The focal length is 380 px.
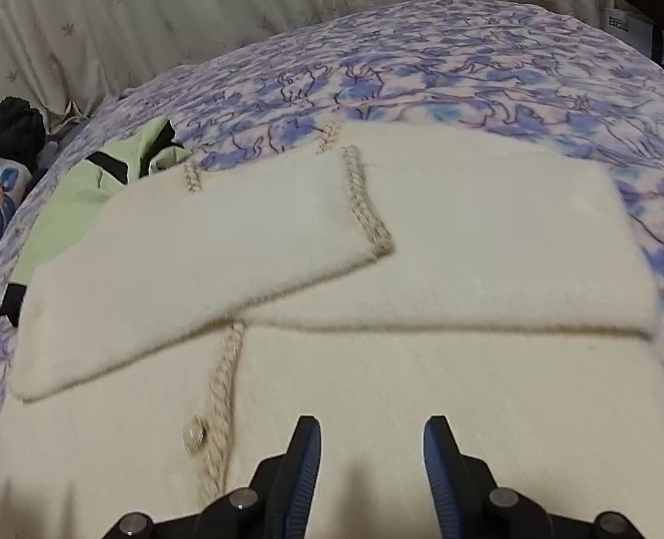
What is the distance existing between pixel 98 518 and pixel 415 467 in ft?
0.659

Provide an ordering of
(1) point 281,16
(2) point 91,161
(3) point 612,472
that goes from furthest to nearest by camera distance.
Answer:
1. (1) point 281,16
2. (2) point 91,161
3. (3) point 612,472

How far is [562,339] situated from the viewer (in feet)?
0.578

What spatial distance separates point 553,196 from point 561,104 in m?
0.223

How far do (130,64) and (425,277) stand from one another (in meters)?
1.454

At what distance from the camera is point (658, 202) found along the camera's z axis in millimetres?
232

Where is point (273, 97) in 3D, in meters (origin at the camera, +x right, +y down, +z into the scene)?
(-0.096, -0.275, 0.550)

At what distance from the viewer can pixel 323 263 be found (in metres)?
0.249

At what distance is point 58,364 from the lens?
0.884 ft

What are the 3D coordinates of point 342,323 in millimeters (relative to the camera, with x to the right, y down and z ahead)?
(6, 32, 223)

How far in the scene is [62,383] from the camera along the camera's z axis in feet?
0.838

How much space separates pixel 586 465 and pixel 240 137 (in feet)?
1.639

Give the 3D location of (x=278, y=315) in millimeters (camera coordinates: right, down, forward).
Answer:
(-34, 29, 238)

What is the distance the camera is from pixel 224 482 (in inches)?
6.61

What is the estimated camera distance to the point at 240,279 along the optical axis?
26.5 centimetres

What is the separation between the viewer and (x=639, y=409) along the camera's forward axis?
133 millimetres

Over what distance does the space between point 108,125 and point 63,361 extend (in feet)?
2.760

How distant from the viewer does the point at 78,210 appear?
0.452m

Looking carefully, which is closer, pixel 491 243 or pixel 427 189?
pixel 491 243

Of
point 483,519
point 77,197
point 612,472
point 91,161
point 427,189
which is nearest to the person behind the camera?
point 483,519

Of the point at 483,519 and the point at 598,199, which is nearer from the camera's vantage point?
the point at 483,519

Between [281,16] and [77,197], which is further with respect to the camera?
[281,16]

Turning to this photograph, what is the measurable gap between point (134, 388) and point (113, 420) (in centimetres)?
2.8
